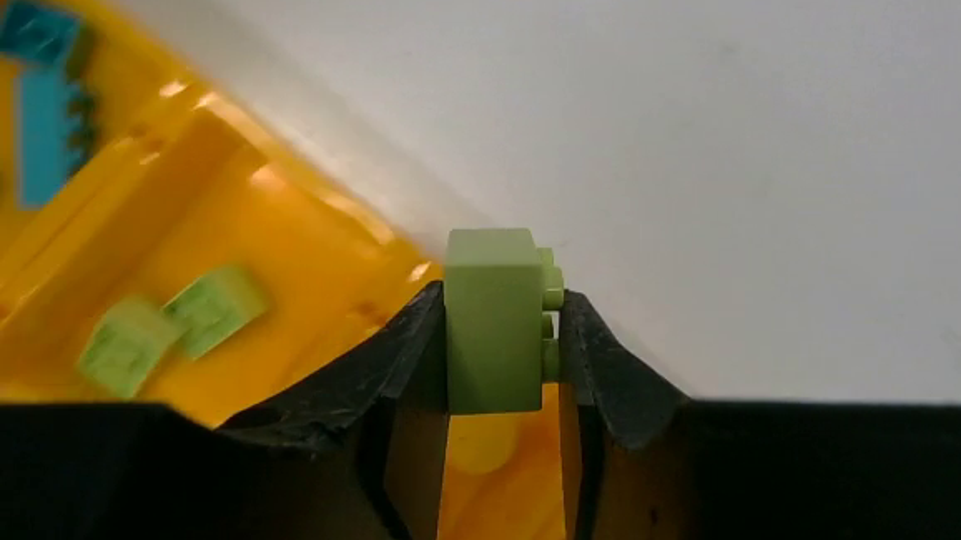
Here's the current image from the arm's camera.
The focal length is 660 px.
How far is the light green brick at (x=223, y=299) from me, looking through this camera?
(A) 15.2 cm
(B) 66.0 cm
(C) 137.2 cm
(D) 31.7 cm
D
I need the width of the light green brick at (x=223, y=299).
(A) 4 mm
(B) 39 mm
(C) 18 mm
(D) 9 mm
B
